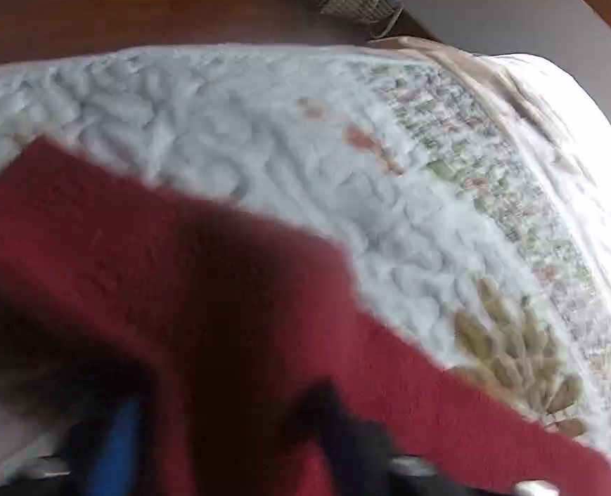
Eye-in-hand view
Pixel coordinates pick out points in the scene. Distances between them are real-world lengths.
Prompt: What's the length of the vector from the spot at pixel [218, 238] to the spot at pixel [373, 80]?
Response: 10.3 inches

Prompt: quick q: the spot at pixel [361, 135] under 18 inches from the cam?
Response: Yes

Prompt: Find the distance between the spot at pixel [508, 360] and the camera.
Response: 8.9 inches

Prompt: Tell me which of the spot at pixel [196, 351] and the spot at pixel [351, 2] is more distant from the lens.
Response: The spot at pixel [351, 2]

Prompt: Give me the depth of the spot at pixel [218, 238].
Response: 5.7 inches

